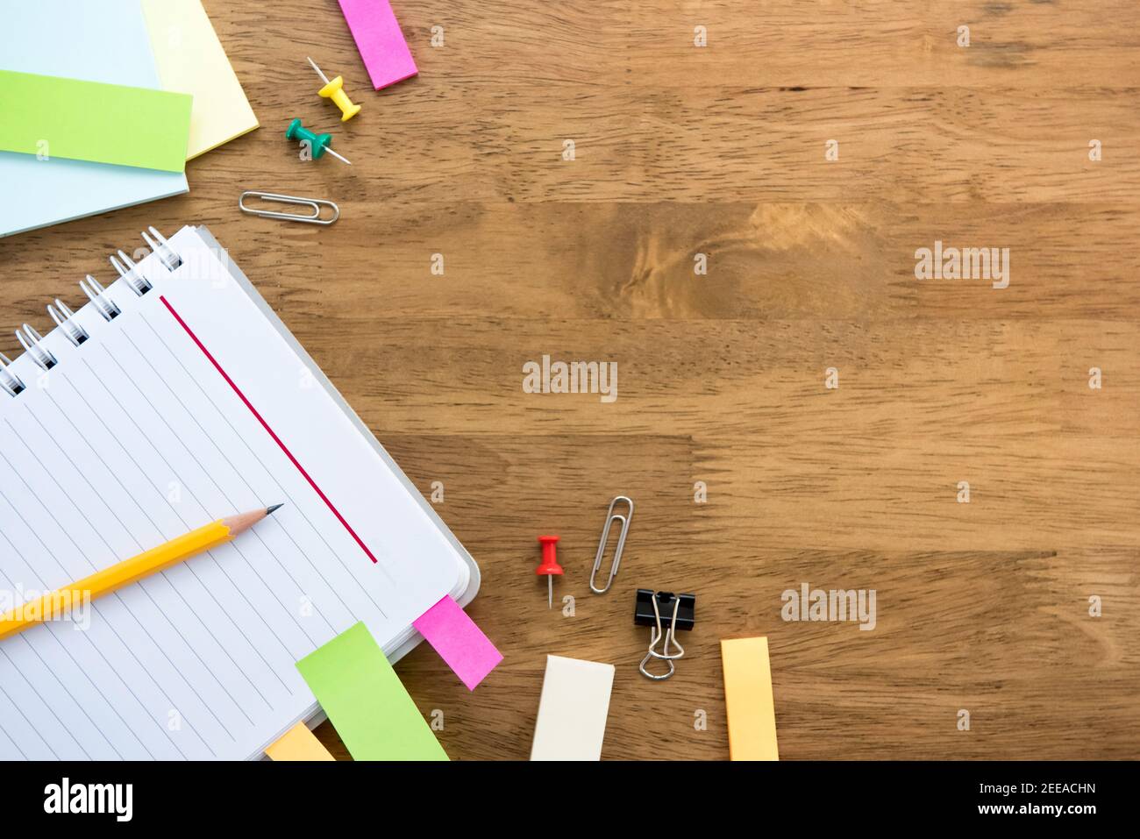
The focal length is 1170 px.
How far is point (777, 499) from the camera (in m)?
0.374
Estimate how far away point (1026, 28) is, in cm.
37.8
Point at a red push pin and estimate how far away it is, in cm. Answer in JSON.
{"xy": [550, 565], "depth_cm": 36.5}
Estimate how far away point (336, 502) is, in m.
0.363
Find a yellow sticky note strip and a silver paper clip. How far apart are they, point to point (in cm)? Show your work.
Yellow sticky note strip: at (749, 699), depth ~ 36.9 cm
Silver paper clip: at (607, 540), depth ~ 37.2 cm
Difference across the image ~ 6.7 cm
Depth difference = 37.2 - 36.9 = 0.3 cm
Distance = sqrt(difference across the image**2 + depth difference**2) = sqrt(6.7**2 + 0.3**2) = 6.7 cm
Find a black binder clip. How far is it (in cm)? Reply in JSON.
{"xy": [660, 633], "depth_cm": 37.0}
